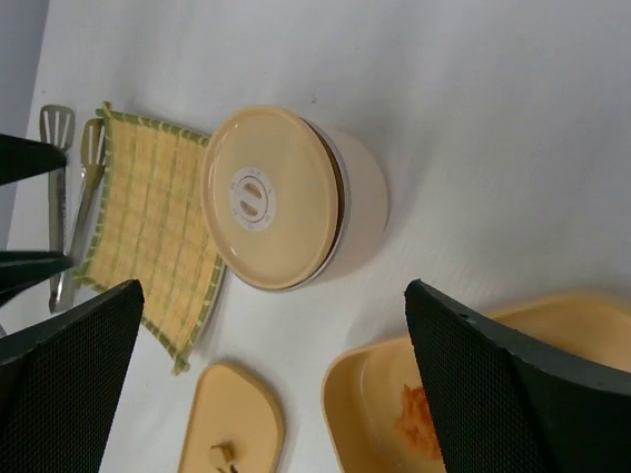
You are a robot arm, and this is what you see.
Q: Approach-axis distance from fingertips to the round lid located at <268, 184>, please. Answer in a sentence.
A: Along the gripper's pointing direction, the round lid located at <268, 184> lies ahead of the fingertips by 4.5 inches.
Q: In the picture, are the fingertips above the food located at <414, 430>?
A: Yes.
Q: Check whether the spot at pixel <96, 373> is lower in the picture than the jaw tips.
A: Yes.
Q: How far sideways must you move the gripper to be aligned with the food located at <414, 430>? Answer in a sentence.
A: The off-center distance of the food located at <414, 430> from the gripper centerline is 3.2 inches right.
